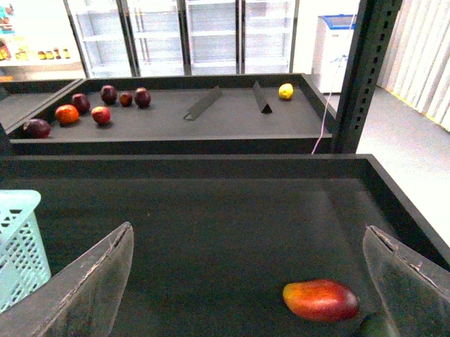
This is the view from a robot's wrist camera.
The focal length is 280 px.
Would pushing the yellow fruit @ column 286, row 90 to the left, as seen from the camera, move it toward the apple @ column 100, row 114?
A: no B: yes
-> B: yes
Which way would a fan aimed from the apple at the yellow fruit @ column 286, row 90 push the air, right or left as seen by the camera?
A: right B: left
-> A: right
